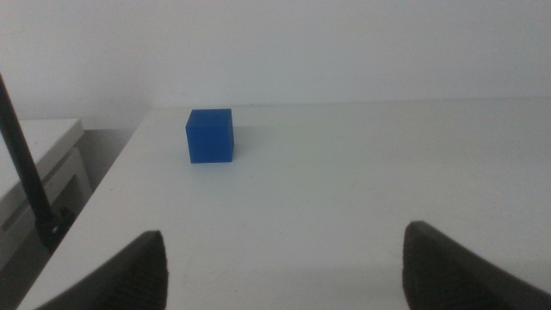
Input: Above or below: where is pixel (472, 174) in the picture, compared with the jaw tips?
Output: Pixel (472, 174) appears above the jaw tips in the picture.
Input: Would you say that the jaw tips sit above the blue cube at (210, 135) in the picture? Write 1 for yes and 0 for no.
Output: 0.
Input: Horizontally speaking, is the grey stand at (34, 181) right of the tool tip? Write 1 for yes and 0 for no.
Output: 0
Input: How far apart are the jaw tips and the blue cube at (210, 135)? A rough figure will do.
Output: The gap is 37cm.
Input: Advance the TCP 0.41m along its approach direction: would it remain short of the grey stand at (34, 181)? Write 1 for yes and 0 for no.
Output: 0
